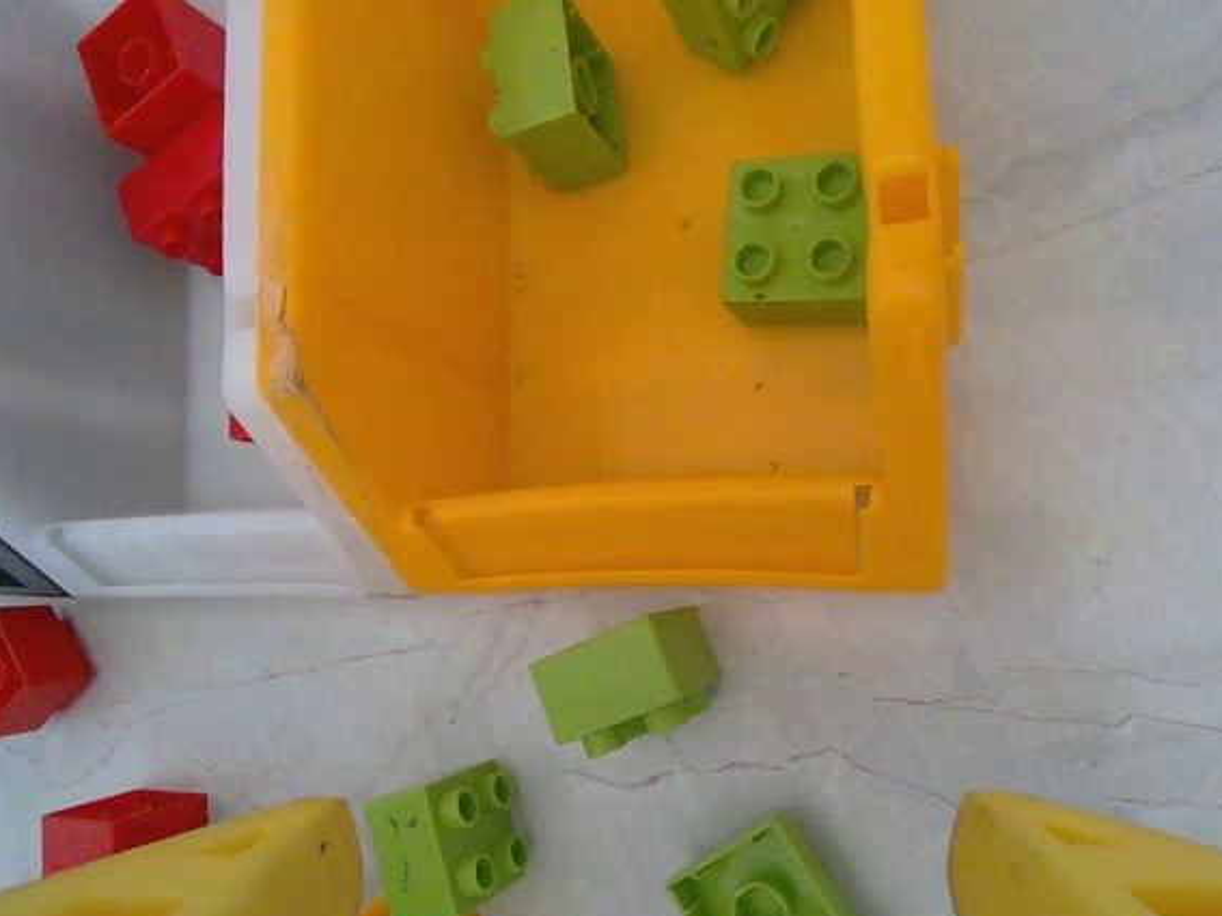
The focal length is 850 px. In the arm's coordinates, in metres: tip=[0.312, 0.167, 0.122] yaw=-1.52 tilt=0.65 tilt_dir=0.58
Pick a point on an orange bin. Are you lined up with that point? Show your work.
Orange bin: at (649, 529)
Spot straight below the gripper: (822, 713)
Error right in the picture ≈ -0.026 m
Error up in the picture ≈ 0.040 m
Picture right, in the arm's axes = (cos(yaw), sin(yaw)) = (cos(-1.52), sin(-1.52)) = (0.051, -0.999)
Picture up, in the arm's axes = (-sin(yaw), cos(yaw)) = (0.999, 0.051)
Move = error right * picture right + error up * picture up = -0.026 * (0.051, -0.999) + 0.040 * (0.999, 0.051) = (0.039, 0.028) m
Target = tip + move = (0.312, 0.167) + (0.039, 0.028) = (0.351, 0.195) m
Length of the move = sqrt(0.039^2 + 0.028^2) = 0.048 m
Lined up (within 0.02 m)? 0.048 >= 0.02, so no
